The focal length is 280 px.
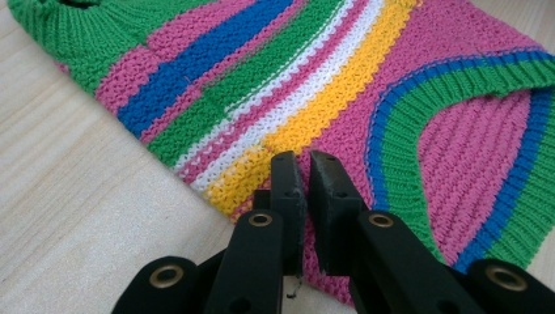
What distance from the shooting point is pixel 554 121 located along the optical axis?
11.7cm

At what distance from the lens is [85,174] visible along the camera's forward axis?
111 millimetres

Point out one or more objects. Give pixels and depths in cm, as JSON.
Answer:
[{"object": "sweater", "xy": [327, 85], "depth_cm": 11.4}]

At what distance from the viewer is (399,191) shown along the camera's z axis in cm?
9.7

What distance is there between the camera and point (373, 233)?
6.3cm

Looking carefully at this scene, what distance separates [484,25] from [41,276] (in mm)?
215

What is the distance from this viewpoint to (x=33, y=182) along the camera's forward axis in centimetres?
10.8

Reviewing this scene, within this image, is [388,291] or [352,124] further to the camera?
[352,124]

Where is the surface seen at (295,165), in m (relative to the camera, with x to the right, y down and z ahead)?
(0.006, 0.003, 0.088)

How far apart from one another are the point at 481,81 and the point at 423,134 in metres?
0.037

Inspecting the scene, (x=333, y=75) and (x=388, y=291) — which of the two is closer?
(x=388, y=291)

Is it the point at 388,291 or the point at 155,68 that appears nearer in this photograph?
the point at 388,291

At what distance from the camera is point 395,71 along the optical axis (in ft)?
0.396

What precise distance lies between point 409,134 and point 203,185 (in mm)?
79

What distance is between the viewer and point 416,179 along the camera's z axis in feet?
0.330

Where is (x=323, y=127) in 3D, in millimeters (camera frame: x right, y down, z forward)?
(18, -11, 104)

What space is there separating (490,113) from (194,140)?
0.124 m

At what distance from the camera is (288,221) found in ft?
0.237
